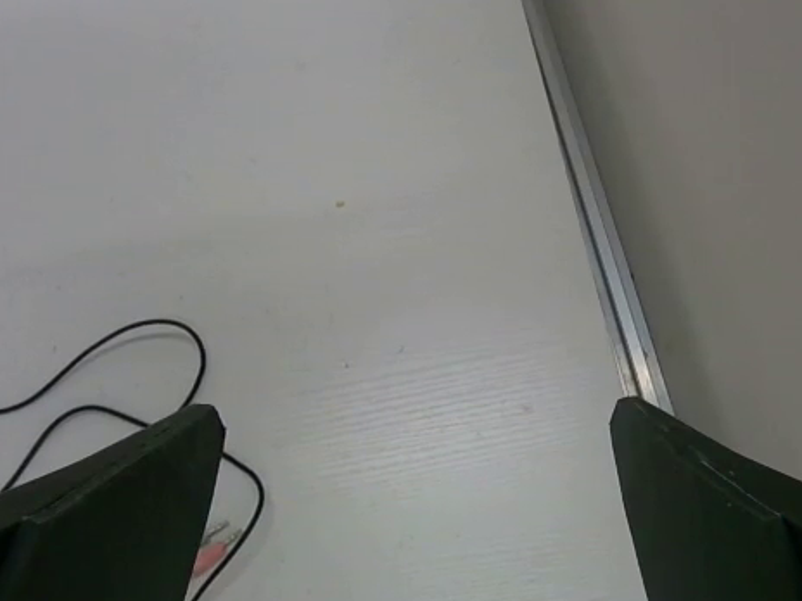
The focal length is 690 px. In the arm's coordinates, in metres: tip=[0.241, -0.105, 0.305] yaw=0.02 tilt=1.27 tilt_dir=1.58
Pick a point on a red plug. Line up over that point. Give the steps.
Red plug: pixel (215, 550)
Going straight down, the gripper lands at: (422, 542)
Gap right in the image ≈ -0.124 m
Gap up in the image ≈ -0.005 m
Image right, in the arm's axes = (cos(yaw), sin(yaw)) = (cos(0.02), sin(0.02)) = (1.000, 0.020)
Image up, in the arm's axes = (-sin(yaw), cos(yaw)) = (-0.020, 1.000)
Move = gap right * image right + gap up * image up = -0.124 * (1.000, 0.020) + (-0.005) * (-0.020, 1.000) = (-0.124, -0.007) m
Goal = tip + move = (0.241, -0.105) + (-0.124, -0.007) = (0.117, -0.112) m
Length of the move = sqrt((-0.124)^2 + (-0.007)^2) = 0.124 m
Already lined up (within 0.02 m)? 0.124 >= 0.02, so no
